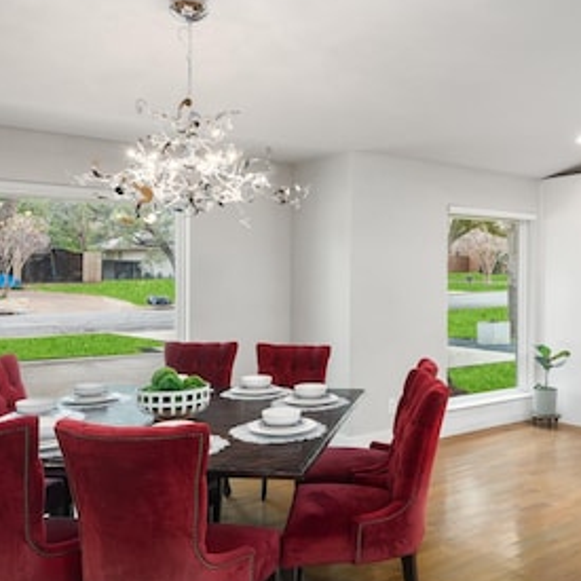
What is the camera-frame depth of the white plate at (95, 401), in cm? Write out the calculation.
Edges: (59, 401), (123, 397)
True size across the view ≈ 28.7 cm
Size in pixels = sqrt((123 - 59)^2 + (401 - 397)^2) = 64 px
Focal length ≈ 680 px
Depth = focal length * true size / size in pixels = 680 * 28.7 / 64 = 304.9 cm
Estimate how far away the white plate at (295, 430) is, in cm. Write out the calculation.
Edges: (248, 429), (323, 426)
True size across the view ≈ 29.6 cm
Size in pixels = sqrt((323 - 248)^2 + (429 - 426)^2) = 75 px
Depth = focal length * true size / size in pixels = 680 * 29.6 / 75 = 268.4 cm
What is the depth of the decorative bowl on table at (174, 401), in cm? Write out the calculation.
Edges: (137, 403), (211, 398)
True size across the view ≈ 31.4 cm
Size in pixels = sqrt((211 - 137)^2 + (403 - 398)^2) = 74 px
Depth = focal length * true size / size in pixels = 680 * 31.4 / 74 = 288.5 cm
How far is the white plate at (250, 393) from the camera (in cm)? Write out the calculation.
Edges: (220, 393), (287, 393)
True size across the view ≈ 34.9 cm
Size in pixels = 287 - 220 = 67 px
Depth = focal length * true size / size in pixels = 680 * 34.9 / 67 = 354.2 cm
